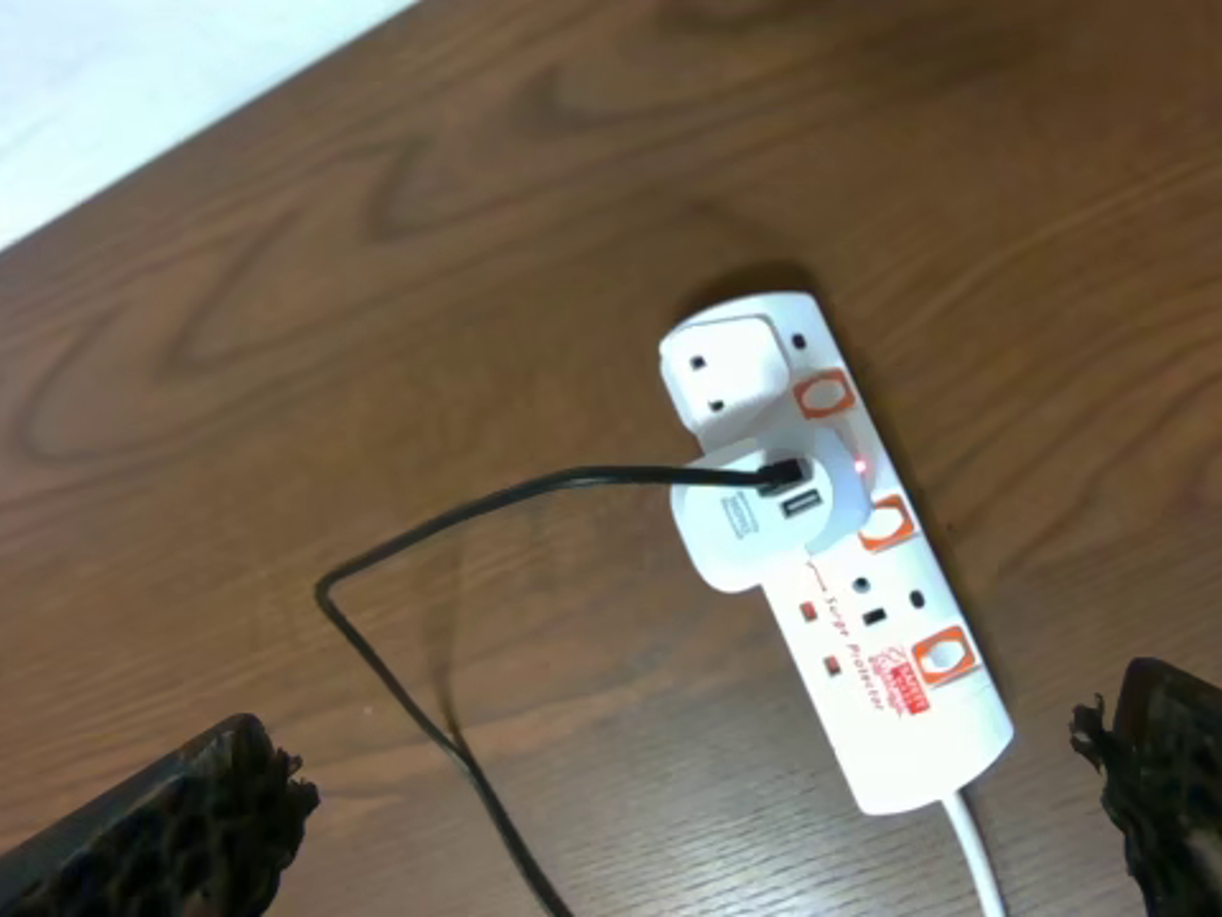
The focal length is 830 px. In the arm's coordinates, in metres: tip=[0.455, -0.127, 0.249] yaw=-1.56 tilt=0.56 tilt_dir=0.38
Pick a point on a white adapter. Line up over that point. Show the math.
White adapter: pixel (838, 559)
Where the gripper would land: (802, 596)
Offset right in the image ≈ 0.014 m
Offset up in the image ≈ 0.015 m
Image right, in the arm's axes = (cos(yaw), sin(yaw)) = (cos(-1.56), sin(-1.56)) = (0.011, -1.000)
Image up, in the arm's axes = (-sin(yaw), cos(yaw)) = (1.000, 0.011)
Move = offset right × image right + offset up × image up = 0.014 × (0.011, -1.000) + 0.015 × (1.000, 0.011) = (0.015, -0.014) m
Target = tip + move = (0.455, -0.127) + (0.015, -0.014) = (0.470, -0.141) m
Length of the move = √(0.015² + (-0.014)²) = 0.021 m
Already lined up (within 0.02 m)? 0.021 ≥ 0.02, so no
